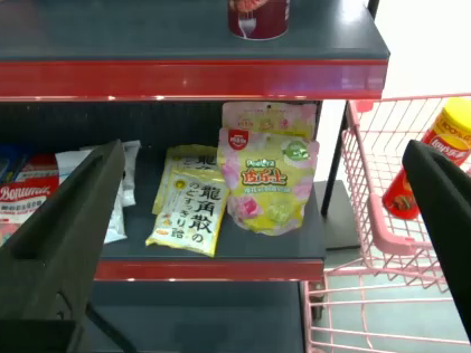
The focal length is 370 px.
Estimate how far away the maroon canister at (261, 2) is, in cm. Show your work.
Real span ~ 6.1 cm
Endpoints: (228, 2), (289, 2)
Apparent span = 289 - 228 = 61 px
Depth = focal length * real span / apparent span = 370 * 6.1 / 61 = 37.0 cm
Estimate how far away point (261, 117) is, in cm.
67.4
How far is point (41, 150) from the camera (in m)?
0.871
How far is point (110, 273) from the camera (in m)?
0.691
